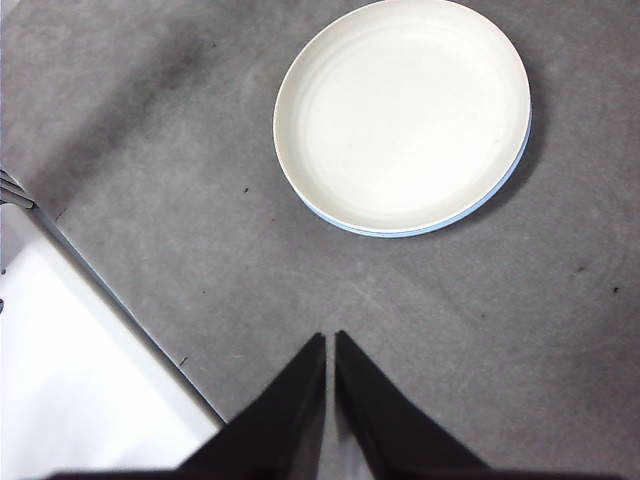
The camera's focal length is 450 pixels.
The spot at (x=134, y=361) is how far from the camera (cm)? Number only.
39
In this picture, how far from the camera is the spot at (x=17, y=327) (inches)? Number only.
17
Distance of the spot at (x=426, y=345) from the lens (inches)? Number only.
13
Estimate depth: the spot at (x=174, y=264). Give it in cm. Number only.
41
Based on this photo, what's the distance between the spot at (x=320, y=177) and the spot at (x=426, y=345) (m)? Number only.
0.16
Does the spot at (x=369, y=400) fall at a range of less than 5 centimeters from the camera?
No.
